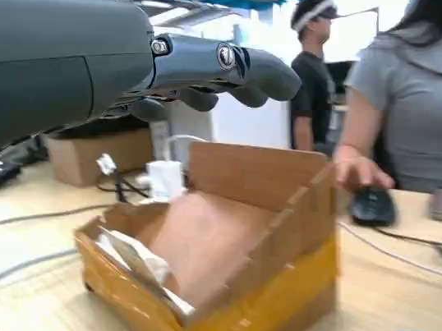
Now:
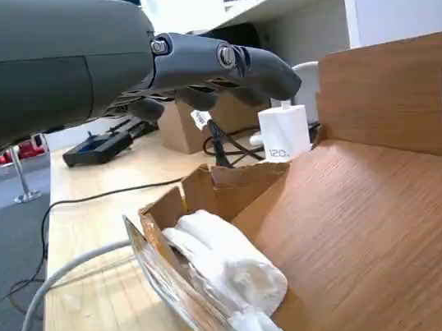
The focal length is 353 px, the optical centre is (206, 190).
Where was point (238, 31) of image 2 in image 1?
hidden
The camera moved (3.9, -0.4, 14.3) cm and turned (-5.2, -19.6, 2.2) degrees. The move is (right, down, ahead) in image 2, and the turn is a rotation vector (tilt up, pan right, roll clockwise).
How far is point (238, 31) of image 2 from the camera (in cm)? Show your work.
Match in image 1: hidden, so can't triangulate
Estimated depth ≈ 76.5 cm
